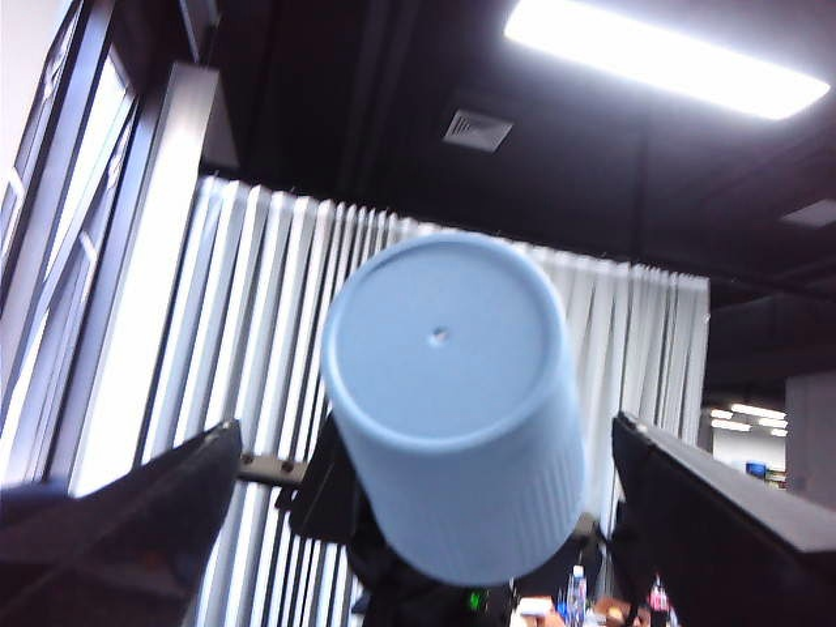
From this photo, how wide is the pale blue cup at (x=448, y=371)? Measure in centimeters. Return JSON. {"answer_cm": 5.5}
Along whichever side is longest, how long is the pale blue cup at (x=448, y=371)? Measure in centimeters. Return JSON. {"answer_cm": 9.0}
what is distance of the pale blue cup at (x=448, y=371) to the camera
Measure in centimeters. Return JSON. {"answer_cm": 13.2}
